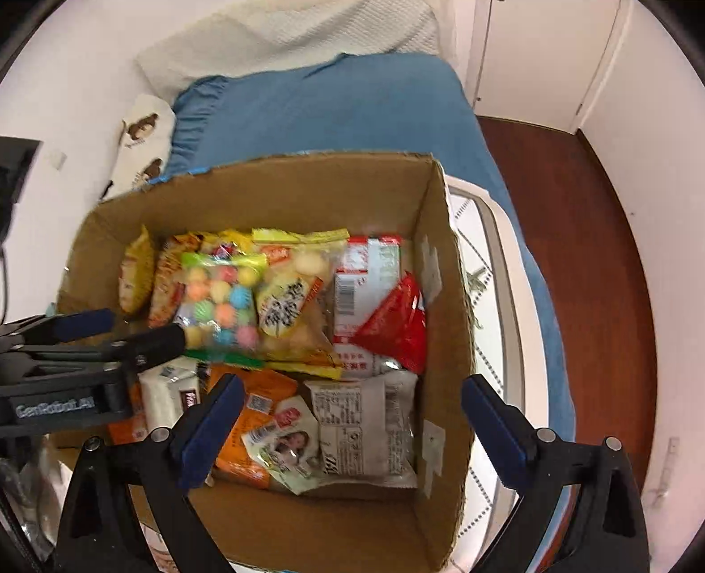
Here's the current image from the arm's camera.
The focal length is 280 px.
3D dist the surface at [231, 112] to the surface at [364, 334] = 116.2 cm
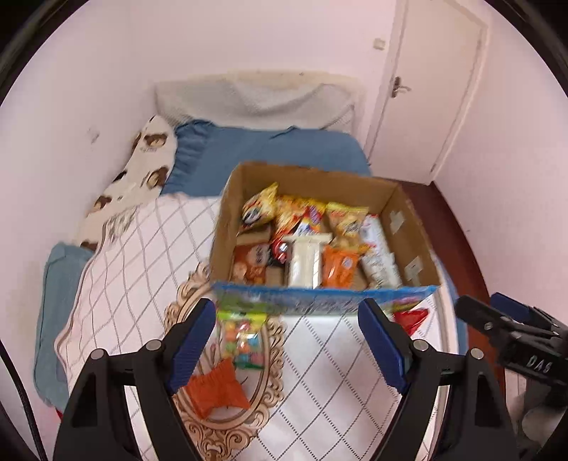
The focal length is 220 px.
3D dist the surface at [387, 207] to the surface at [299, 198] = 20.5 cm
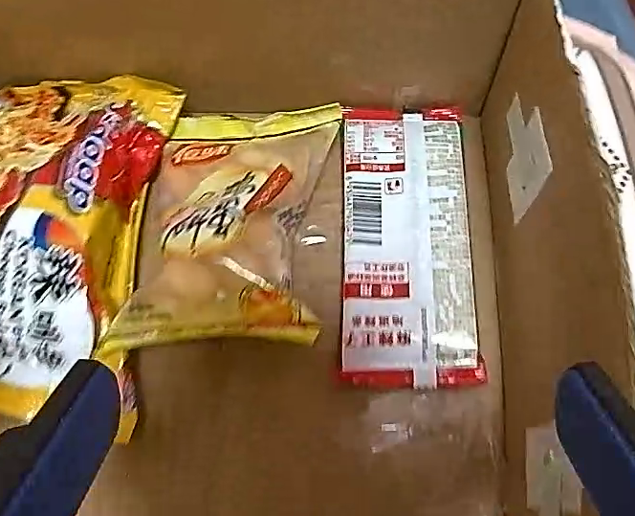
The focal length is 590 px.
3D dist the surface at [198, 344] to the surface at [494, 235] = 13.8 cm
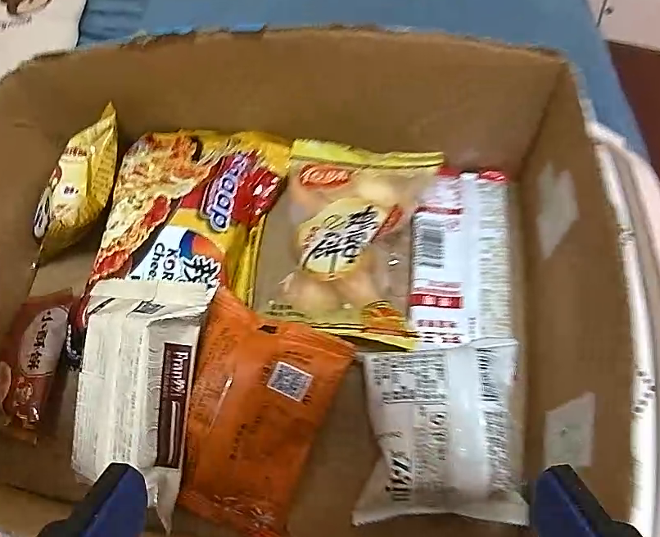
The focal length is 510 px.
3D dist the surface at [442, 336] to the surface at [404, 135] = 12.3 cm
